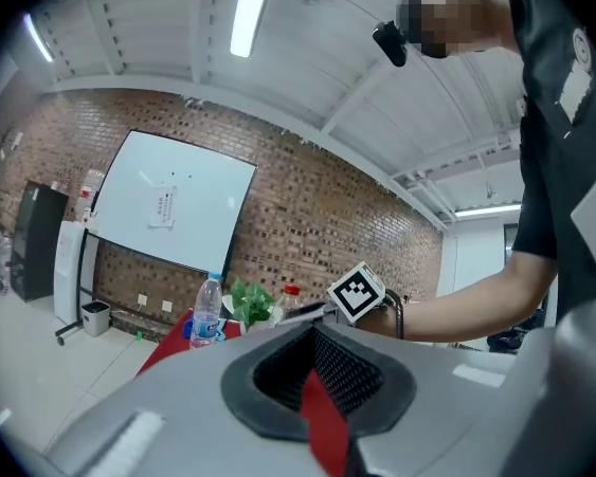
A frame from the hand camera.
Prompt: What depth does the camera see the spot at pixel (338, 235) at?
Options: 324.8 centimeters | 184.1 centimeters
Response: 184.1 centimeters

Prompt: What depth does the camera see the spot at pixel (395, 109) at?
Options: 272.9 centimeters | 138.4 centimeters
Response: 138.4 centimeters

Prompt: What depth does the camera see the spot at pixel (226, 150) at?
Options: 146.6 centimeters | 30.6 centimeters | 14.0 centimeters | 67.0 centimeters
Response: 146.6 centimeters

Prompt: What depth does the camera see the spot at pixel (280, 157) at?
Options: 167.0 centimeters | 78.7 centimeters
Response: 167.0 centimeters

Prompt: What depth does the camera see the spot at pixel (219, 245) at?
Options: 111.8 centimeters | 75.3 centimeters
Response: 111.8 centimeters

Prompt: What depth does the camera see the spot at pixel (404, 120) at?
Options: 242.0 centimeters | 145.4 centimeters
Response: 145.4 centimeters

